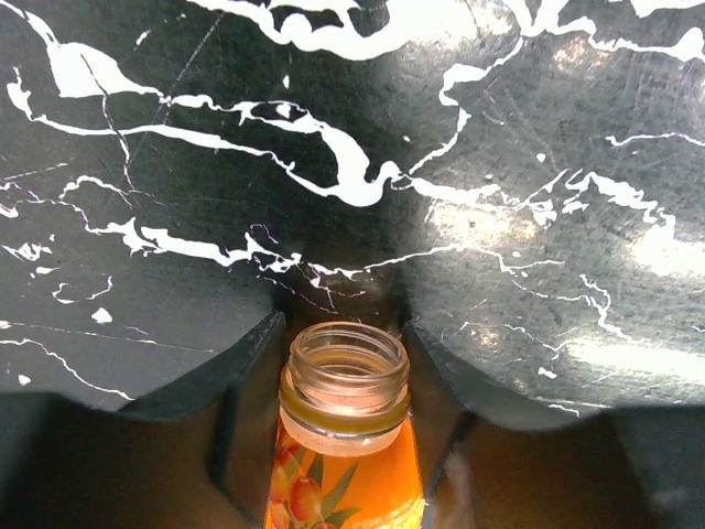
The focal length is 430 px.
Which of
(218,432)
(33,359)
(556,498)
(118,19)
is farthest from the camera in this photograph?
(33,359)

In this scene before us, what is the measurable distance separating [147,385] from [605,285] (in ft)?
0.568

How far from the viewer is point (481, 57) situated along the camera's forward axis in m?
0.110

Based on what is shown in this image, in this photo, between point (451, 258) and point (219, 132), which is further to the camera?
point (451, 258)

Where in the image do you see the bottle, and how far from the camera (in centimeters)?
(344, 463), 11.9 centimeters

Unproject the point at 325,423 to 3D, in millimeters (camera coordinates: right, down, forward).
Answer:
(-8, 44, 121)

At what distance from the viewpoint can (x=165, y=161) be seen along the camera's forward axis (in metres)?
0.122

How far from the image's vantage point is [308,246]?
137mm

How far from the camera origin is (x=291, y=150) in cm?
12.1

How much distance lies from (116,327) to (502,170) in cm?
14.0

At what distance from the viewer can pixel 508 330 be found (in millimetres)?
156

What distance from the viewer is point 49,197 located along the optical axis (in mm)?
127

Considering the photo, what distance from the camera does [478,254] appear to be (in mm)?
140

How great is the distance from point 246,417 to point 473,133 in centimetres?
9.4

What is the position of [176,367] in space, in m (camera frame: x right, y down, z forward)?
(-0.067, 0.038, 0.162)

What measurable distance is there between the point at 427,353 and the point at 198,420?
63 mm

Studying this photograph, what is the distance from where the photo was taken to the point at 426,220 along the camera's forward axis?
0.133 m
